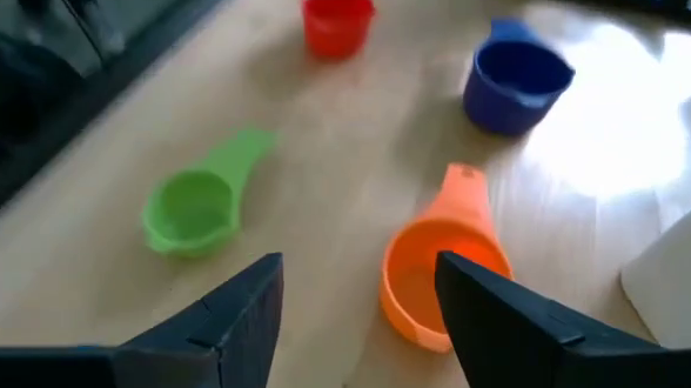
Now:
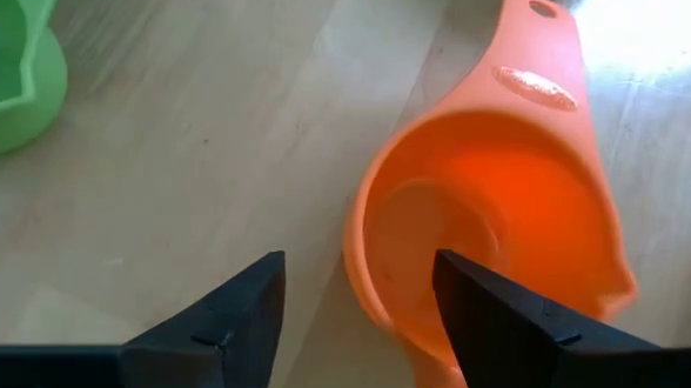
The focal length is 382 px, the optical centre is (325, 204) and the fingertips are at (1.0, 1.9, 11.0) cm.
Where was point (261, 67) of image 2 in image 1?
[331, 207]
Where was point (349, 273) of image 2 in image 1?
[386, 310]
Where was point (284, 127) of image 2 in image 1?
[343, 238]
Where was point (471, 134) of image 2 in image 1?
[432, 232]
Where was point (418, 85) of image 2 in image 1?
[411, 213]
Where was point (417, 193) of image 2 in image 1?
[415, 268]
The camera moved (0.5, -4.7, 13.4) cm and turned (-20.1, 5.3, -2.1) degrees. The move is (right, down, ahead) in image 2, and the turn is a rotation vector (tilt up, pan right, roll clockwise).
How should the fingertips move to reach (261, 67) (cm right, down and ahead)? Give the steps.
Same point in image 1: (331, 207)
Lens distortion: small
Corrected for the turn = (331, 207) rotated by (20.1, -5.3, 2.1) degrees = (297, 67)
Parallax in x = 297 − 261 = 36 px
Pixels from centre = 297 − 325 = -28 px
Depth = (focal length × move right − pixels from centre × move ahead) / parallax = (382 × 0.5 − (-28) × 13.4) / 36 = (191 − (-375.2)) / 36 = 566.2 / 36 = 15.7 cm
Right of the camera = (x − centre x) × depth / focal length = (261 − 325) × 15.7 / 382 = -2.6 cm
Down from the camera = (y − centre y) × depth / focal length = (67 − 204) × 15.7 / 382 = -5.6 cm
From the fingertips = (right, down, depth) − fingertips = (-2.6, -5.6, 15.7) − (1.0, 1.9, 11.0) = (-3.6, -7.5, 4.7) cm
If I closed now, would that point be between the fingertips? no
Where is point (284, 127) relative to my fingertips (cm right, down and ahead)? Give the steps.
Same point in image 1: (343, 238)
Lens distortion: small
Corrected for the turn = (343, 238) rotated by (20.1, -5.3, 2.1) degrees = (309, 101)
Parallax in y = 101 − 127 = -26 px
Pixels from centre = 101 − 204 = -103 px
Depth = (focal length × move down − pixels from centre × move ahead) / parallax = (382 × (-4.7) − (-103) × 13.4) / (-26) = (-1795.4 − (-1380.2)) / (-26) = -415.2 / (-26) = 16.0 cm
Right of the camera = (x − centre x) × depth / focal length = (284 − 325) × 16.0 / 382 = -1.7 cm
Down from the camera = (y − centre y) × depth / focal length = (127 − 204) × 16.0 / 382 = -3.2 cm
From the fingertips = (right, down, depth) − fingertips = (-1.7, -3.2, 16.0) − (1.0, 1.9, 11.0) = (-2.7, -5.1, 5.0) cm
If I closed now, would that point be between the fingertips? no
